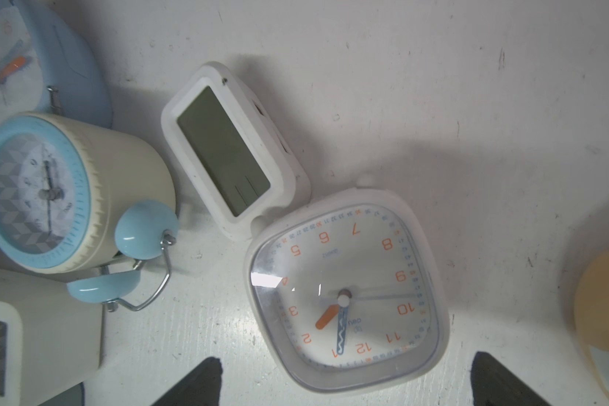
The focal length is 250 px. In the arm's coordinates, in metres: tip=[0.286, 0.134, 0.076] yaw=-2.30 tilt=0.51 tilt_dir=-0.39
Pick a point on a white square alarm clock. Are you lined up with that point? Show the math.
White square alarm clock: pixel (345, 295)
Going straight down, the gripper lands at: (335, 333)
Error right in the picture ≈ 0.005 m
Error up in the picture ≈ 0.018 m
Picture right, in the arm's axes = (cos(yaw), sin(yaw)) = (cos(-2.30), sin(-2.30)) = (-0.666, -0.746)
Picture up, in the arm's axes = (-sin(yaw), cos(yaw)) = (0.746, -0.666)
Move = error right × picture right + error up × picture up = 0.005 × (-0.666, -0.746) + 0.018 × (0.746, -0.666) = (0.010, -0.016) m
New position = tip + move = (0.286, 0.134) + (0.010, -0.016) = (0.296, 0.118) m
Length of the move = √(0.010² + (-0.016)²) = 0.019 m
Lined up (within 0.02 m)? 0.019 < 0.02, so yes
